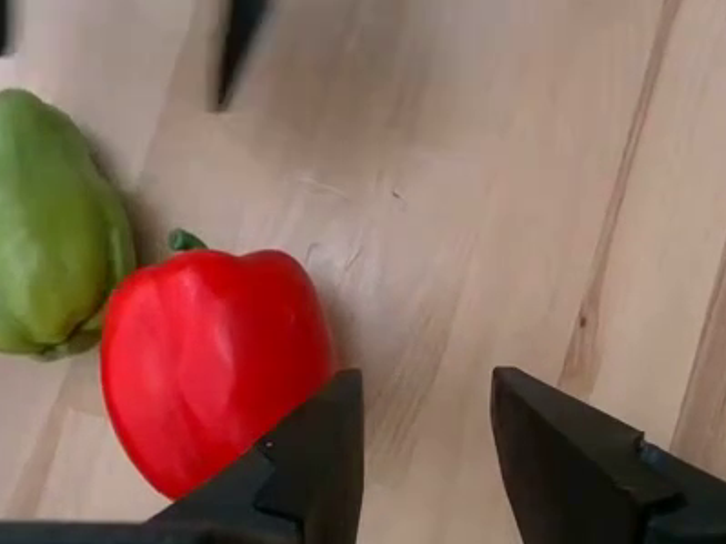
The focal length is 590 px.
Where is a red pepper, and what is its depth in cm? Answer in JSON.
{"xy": [215, 344], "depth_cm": 17.1}
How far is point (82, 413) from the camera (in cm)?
24.2
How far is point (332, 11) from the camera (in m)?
0.246
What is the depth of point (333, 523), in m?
0.084
